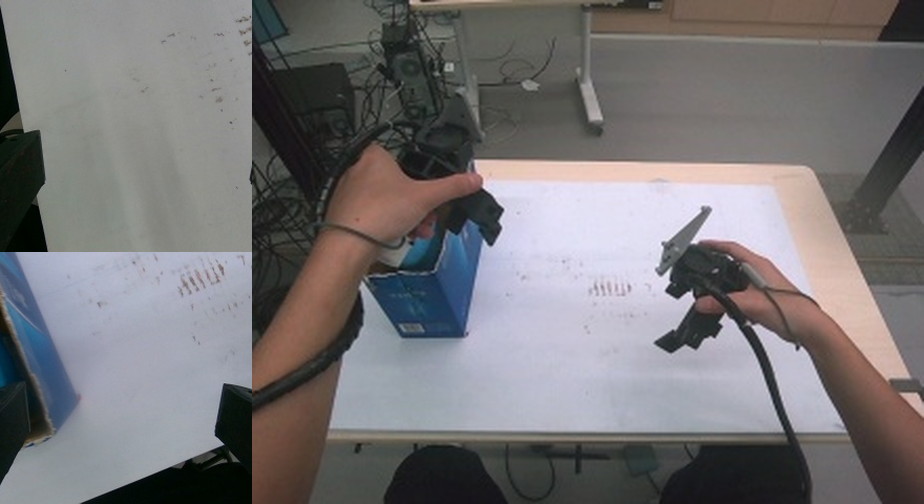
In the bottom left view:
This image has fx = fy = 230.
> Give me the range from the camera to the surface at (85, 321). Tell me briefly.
The distance from the camera to the surface at (85, 321) is 12.6 in.
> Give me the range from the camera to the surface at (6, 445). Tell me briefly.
The distance from the camera to the surface at (6, 445) is 2.9 in.
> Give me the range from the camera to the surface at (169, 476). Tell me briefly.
The distance from the camera to the surface at (169, 476) is 17.7 in.
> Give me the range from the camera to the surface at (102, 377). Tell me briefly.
The distance from the camera to the surface at (102, 377) is 12.8 in.
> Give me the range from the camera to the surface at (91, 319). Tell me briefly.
The distance from the camera to the surface at (91, 319) is 12.6 in.
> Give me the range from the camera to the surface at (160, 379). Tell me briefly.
The distance from the camera to the surface at (160, 379) is 13.3 in.
